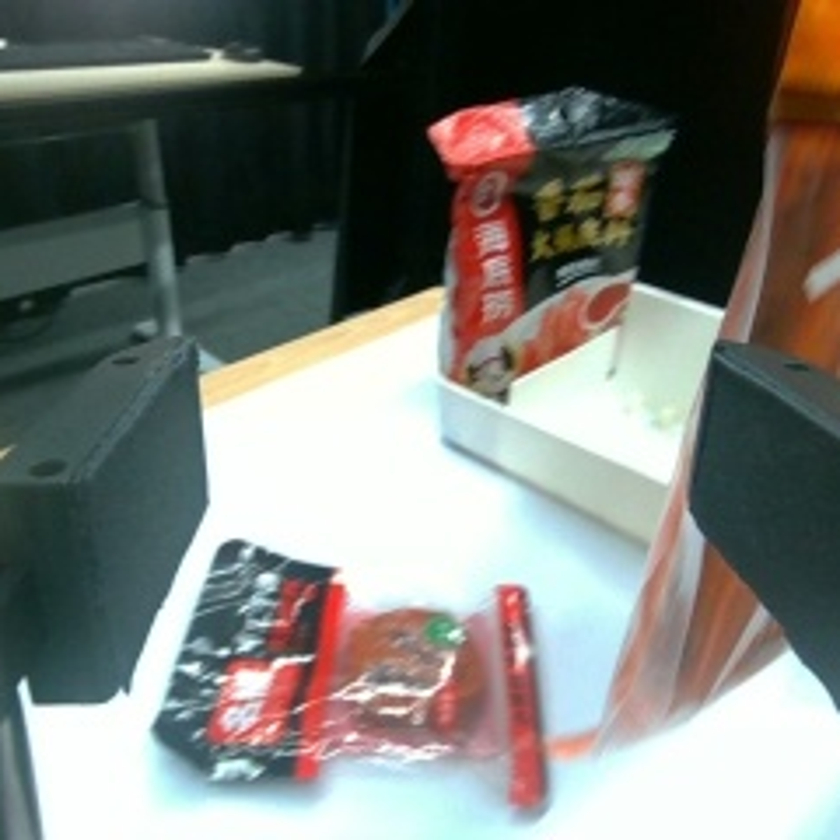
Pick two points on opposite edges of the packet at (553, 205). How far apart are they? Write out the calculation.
True span ~ 15.4 cm
Edges: (547, 97), (562, 352)
Apparent span = sqrt((562 - 547)**2 + (352 - 97)**2) = 255 px
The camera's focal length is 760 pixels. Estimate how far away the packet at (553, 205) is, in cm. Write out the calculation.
Depth = focal length * true span / apparent span = 760 * 15.4 / 255 = 45.9 cm
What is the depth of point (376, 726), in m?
0.305
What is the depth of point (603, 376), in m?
0.537
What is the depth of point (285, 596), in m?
0.364
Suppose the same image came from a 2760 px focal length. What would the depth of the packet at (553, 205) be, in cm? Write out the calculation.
Depth = focal length * true span / apparent span = 2760 * 15.4 / 255 = 166.7 cm
